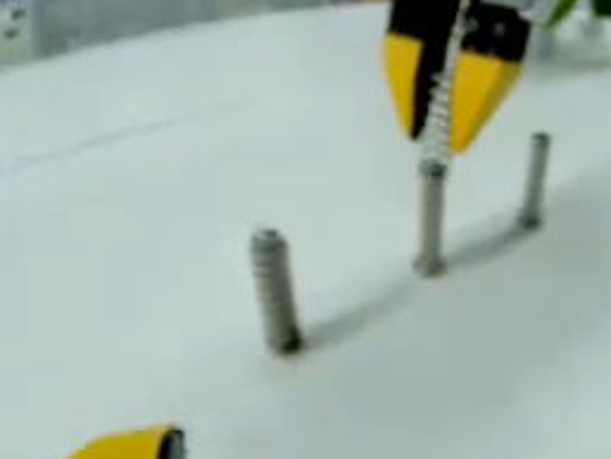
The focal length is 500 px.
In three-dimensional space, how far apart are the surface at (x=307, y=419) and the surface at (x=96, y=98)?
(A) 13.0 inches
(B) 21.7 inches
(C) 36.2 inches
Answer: (B) 21.7 inches
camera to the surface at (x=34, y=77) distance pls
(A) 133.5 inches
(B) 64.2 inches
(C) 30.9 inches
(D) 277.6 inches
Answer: (C) 30.9 inches
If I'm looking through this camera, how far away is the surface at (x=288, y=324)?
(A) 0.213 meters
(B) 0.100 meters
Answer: (A) 0.213 meters
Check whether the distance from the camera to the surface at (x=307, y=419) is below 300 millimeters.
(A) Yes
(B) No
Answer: (A) Yes
